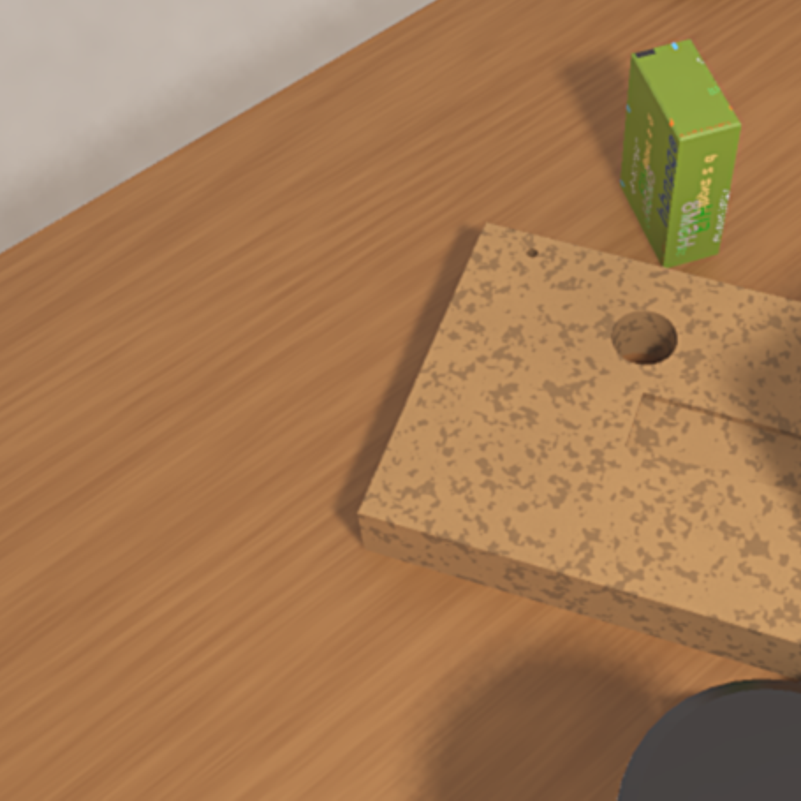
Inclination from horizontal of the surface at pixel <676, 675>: 0°
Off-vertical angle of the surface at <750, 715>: 90°
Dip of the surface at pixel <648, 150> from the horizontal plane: 90°
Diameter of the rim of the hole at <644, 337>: 22 mm
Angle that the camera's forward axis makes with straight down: 33°
